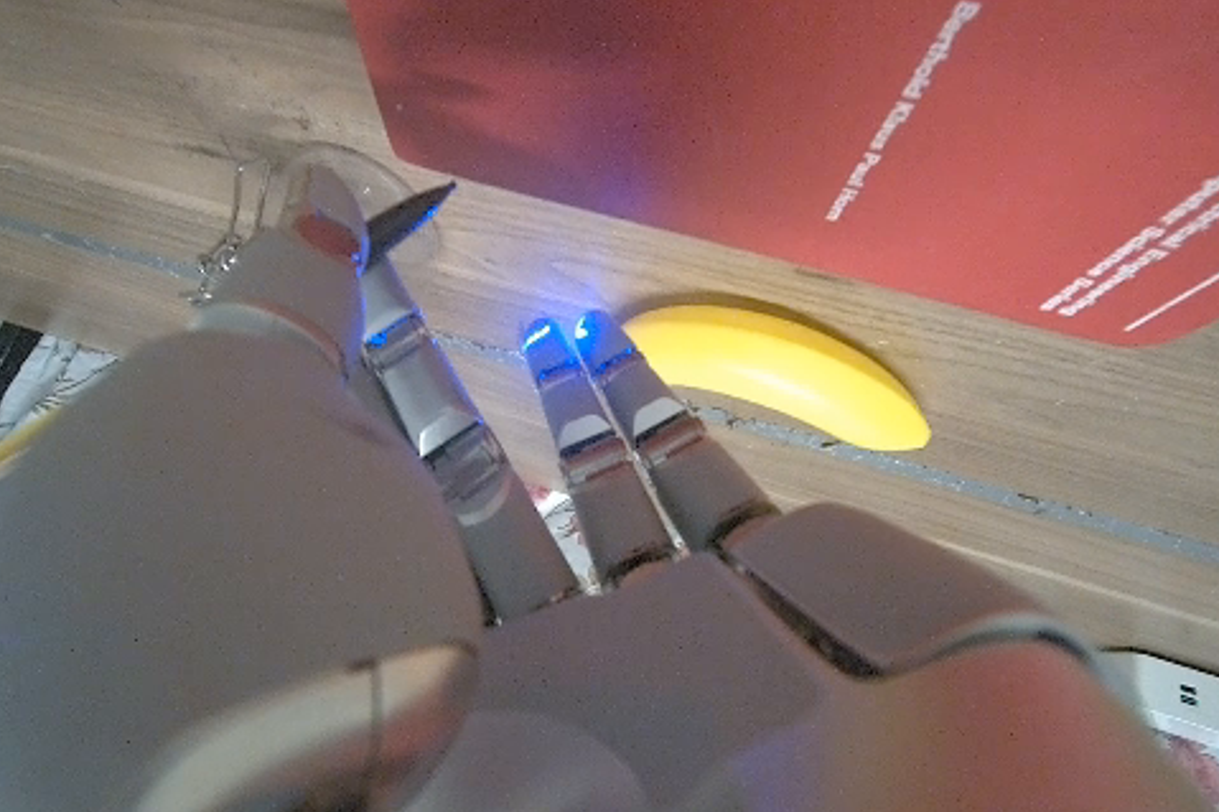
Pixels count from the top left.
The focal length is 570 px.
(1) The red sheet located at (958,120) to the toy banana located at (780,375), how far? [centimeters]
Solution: 12.9 centimetres
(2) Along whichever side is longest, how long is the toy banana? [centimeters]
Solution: 14.1 centimetres
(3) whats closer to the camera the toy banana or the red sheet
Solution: the red sheet
